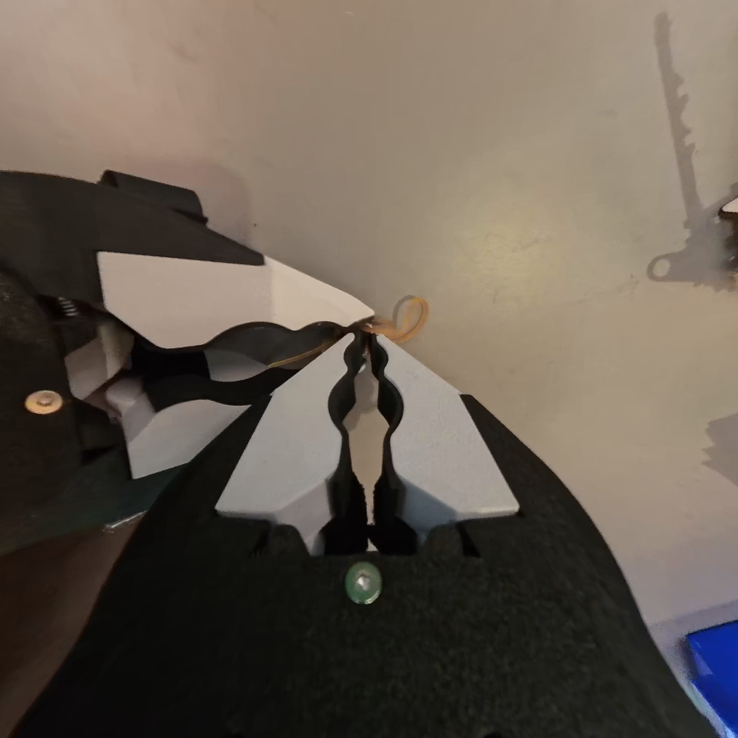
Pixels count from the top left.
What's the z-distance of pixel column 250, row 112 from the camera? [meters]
0.124 metres.
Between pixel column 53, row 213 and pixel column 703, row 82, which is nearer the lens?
Pixel column 53, row 213.
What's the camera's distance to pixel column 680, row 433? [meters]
0.180 metres.
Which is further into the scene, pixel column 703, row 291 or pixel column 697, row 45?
Pixel column 703, row 291.
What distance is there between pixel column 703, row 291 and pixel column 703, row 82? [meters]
0.086 metres.
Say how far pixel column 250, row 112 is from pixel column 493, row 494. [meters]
0.160 metres.
